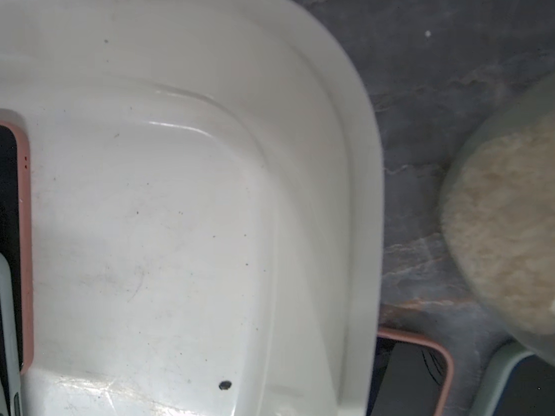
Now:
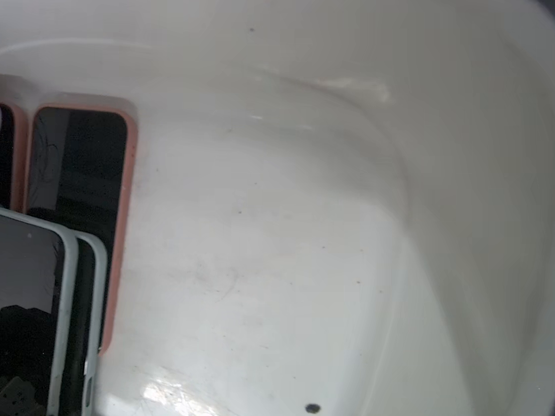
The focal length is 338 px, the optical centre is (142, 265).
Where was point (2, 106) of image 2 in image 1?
out of view
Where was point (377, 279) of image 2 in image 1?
[261, 259]
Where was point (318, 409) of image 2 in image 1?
[230, 384]
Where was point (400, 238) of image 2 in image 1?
[275, 220]
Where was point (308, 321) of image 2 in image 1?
[210, 306]
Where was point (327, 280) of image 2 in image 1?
[221, 266]
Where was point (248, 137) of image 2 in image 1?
[134, 140]
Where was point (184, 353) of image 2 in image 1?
[105, 355]
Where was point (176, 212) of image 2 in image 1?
[78, 219]
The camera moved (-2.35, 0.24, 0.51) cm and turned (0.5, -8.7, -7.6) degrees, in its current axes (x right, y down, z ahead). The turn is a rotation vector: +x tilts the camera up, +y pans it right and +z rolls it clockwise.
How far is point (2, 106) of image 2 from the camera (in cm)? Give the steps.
In image 1: out of view, so can't triangulate
Estimated depth ~ 22.3 cm
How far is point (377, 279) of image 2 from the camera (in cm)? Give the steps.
In image 1: (261, 259)
Lens distortion: small
With the camera's turn undone = (261, 259) rotated by (-0.5, 8.7, 7.6) degrees = (322, 282)
Disparity in x = 322 - 377 = -55 px
Pixels from centre = 322 - 142 = 180 px
Depth = (focal length * move right - pixels from centre * move ahead) / disparity = (338 * (-2.35) - 180 * 0.51) / (-55) = (-794.3 - 91.8) / (-55) = -886.1 / (-55) = 16.1 cm
